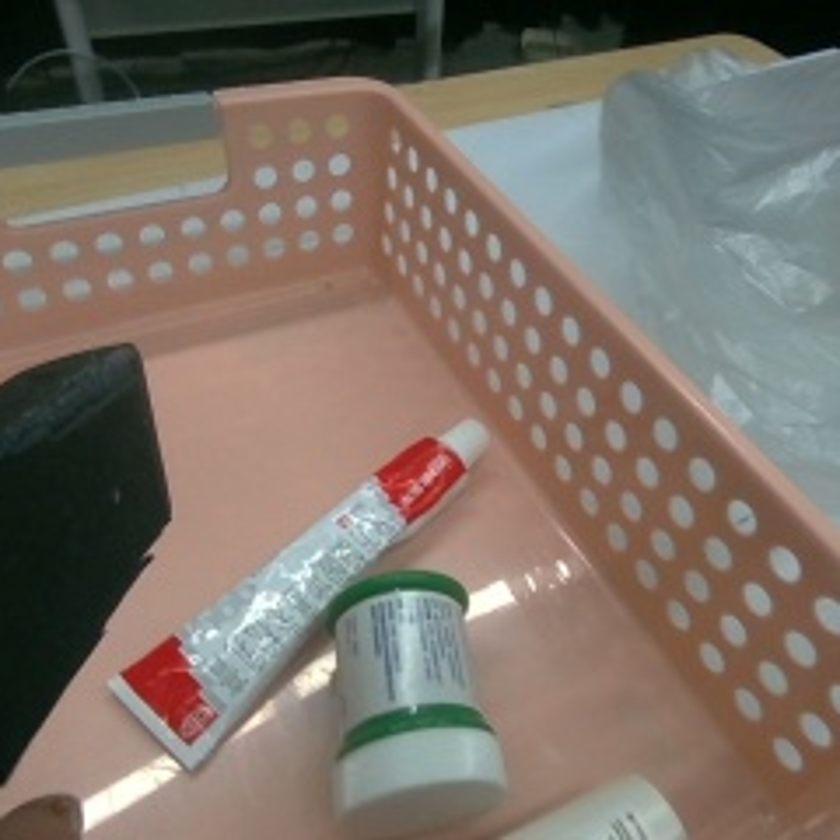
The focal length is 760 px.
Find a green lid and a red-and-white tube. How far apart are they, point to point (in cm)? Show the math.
Green lid: pixel (414, 579), depth ≈ 19.6 cm
Red-and-white tube: pixel (190, 691), depth ≈ 19.8 cm
Difference across the image ≈ 6.6 cm
Depth difference = 19.8 - 19.6 = 0.2 cm
Straight-line distance = √(difference across the image² + depth difference²) = √(6.6² + 0.2²) = 6.6 cm
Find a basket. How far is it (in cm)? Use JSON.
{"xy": [348, 306], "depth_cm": 32.0}
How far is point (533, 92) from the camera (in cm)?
52.6
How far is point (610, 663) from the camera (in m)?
0.227
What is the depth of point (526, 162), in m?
0.419
